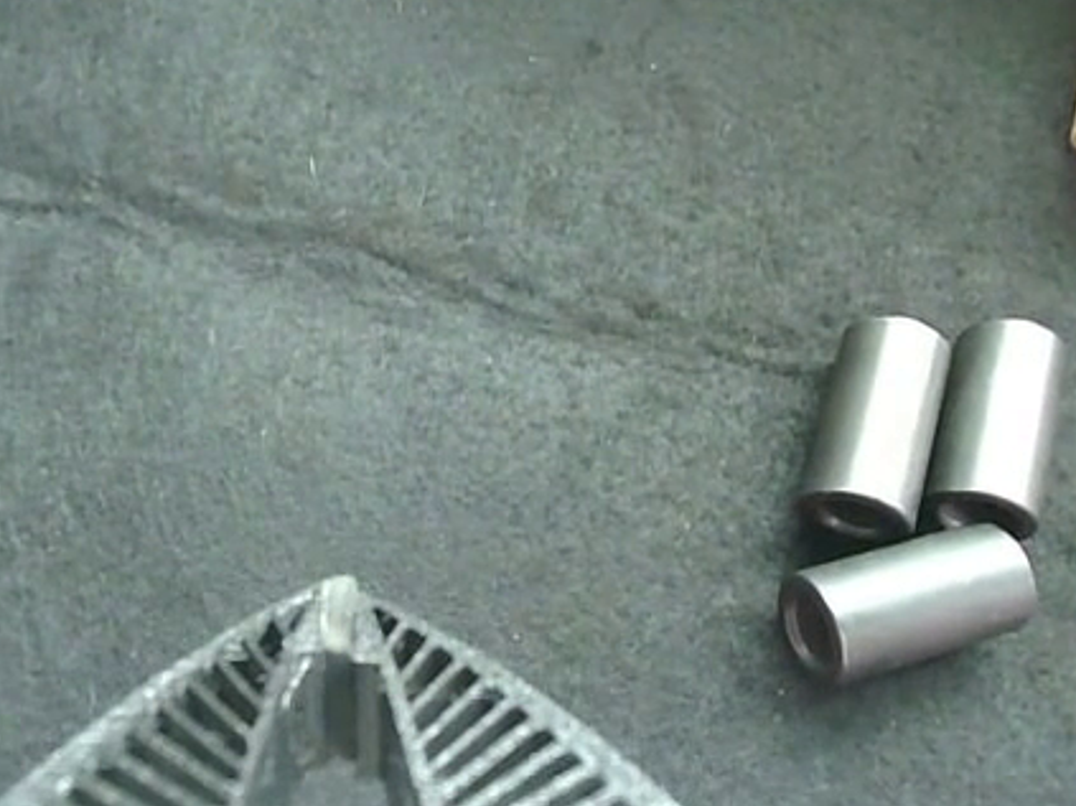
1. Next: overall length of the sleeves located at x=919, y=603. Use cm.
I'd say 3.8 cm.
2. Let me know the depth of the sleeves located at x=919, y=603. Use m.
Around 0.171 m.
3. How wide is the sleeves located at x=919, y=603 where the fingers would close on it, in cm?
My estimate is 1.8 cm.
